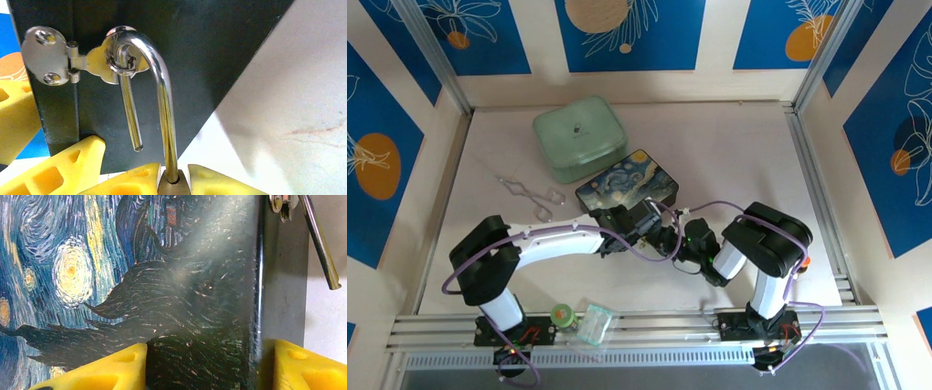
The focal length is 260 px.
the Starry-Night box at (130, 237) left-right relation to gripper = left
